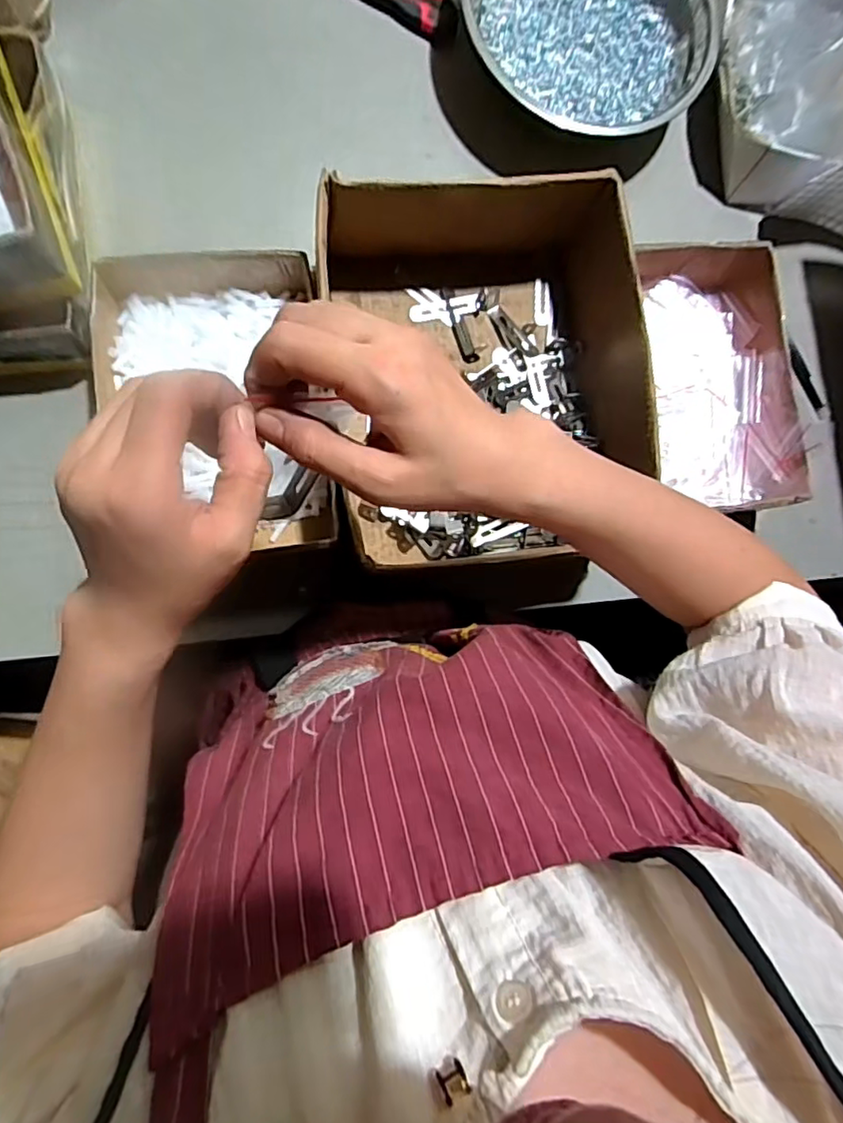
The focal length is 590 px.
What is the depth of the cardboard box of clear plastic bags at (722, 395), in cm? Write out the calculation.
Edge pixels: (708, 245), (739, 510)
Physical span ≈ 27.0 cm
Span in the image = √((739 - 708)² + (510 - 245)²) = 267 px
Depth = focal length · physical span / span in the image = 590 · 27.0 / 267 = 59.7 cm
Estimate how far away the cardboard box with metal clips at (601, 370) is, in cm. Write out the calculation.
Edge pixels: (476, 183), (476, 564)
Physical span ≈ 34.2 cm
Span in the image = 564 - 183 = 381 px
Depth = focal length · physical span / span in the image = 590 · 34.2 / 381 = 53.0 cm
